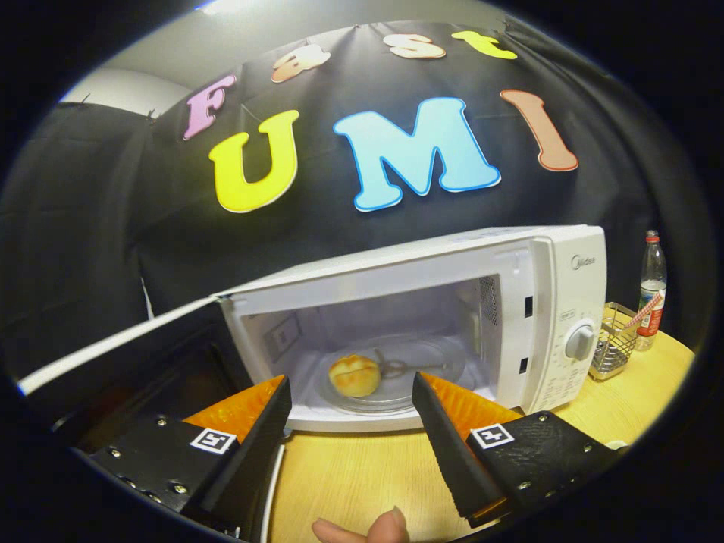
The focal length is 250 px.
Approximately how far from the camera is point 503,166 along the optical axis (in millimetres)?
447

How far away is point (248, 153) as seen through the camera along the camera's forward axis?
22.65 inches

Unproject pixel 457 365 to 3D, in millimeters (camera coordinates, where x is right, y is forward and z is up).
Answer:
(134, 304, -147)

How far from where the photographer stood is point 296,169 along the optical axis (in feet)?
1.83

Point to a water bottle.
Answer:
(653, 290)

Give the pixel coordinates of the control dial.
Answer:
[581,340]

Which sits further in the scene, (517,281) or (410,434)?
(410,434)

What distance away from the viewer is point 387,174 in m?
0.52

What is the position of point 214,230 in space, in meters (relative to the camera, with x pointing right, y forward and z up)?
(-0.416, 0.607, 0.137)

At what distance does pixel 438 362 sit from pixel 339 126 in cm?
62.6

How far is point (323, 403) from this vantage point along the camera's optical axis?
10.13 inches

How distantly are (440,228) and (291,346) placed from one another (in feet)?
1.29

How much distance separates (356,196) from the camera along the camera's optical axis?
53.9cm

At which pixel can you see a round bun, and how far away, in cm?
(355,375), 27.3 cm

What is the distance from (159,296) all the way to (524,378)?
0.99 m

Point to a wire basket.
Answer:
(614, 350)

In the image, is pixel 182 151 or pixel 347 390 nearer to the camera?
pixel 347 390

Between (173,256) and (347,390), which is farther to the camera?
(173,256)

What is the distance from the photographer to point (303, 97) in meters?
0.54

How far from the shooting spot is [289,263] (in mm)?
583

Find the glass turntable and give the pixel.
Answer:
[405,381]

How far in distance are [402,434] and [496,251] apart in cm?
24.2
